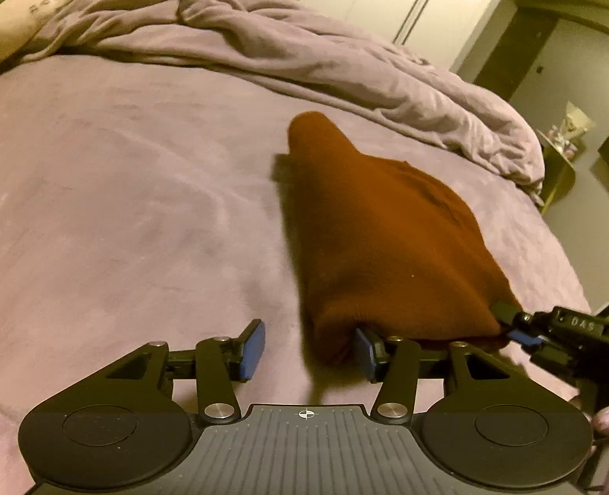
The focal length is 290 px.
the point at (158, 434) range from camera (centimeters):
5
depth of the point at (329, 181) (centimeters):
21
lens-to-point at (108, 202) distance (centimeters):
20
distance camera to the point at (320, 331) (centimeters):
16
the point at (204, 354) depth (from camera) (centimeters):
9
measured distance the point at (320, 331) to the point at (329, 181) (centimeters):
11
